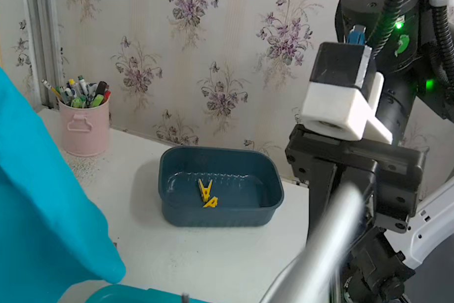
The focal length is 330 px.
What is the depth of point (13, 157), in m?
0.164
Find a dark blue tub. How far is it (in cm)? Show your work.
Location: (243, 172)
Edge pixels: (221, 149), (221, 226)
Apparent span = 226 - 149 = 77 px
Actual span ≈ 16.7 cm
Distance = focal length × actual span / apparent span = 330 × 16.7 / 77 = 71.6 cm
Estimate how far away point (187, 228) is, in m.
0.630
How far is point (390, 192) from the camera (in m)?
0.240
